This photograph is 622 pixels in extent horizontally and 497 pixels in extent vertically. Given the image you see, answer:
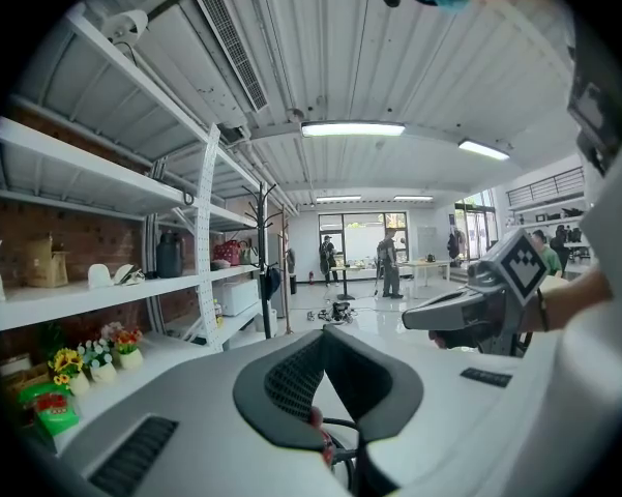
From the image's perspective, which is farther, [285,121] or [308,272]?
[308,272]

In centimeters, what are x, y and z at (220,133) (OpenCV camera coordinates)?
(-114.3, -145.3, 157.1)

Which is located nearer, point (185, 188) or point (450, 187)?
point (185, 188)

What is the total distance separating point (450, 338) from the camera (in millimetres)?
146

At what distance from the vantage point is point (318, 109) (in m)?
1.573

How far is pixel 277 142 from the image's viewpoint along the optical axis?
7.235 feet

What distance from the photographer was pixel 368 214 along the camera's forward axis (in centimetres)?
481.5

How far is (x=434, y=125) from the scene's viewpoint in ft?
5.066

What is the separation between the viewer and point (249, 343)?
58.04 inches

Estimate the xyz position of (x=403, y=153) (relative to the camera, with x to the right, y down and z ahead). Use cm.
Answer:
(172.3, -182.4, 243.1)

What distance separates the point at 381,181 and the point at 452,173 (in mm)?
1894

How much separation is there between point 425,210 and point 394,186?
228.6cm

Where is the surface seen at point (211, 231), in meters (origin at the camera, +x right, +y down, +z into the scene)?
(-1.122, -0.197, 1.608)

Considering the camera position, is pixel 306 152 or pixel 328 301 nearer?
pixel 306 152

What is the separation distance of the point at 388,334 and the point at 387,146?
118.45 inches

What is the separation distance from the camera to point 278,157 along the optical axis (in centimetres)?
264.9

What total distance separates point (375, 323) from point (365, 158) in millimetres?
2980

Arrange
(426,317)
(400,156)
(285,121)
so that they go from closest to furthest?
(426,317) → (285,121) → (400,156)

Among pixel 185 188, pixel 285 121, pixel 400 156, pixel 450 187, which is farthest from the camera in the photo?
pixel 450 187

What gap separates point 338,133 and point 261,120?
3.481 ft

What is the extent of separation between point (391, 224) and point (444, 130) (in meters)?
3.410

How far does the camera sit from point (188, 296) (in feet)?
4.227

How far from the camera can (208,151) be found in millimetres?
788
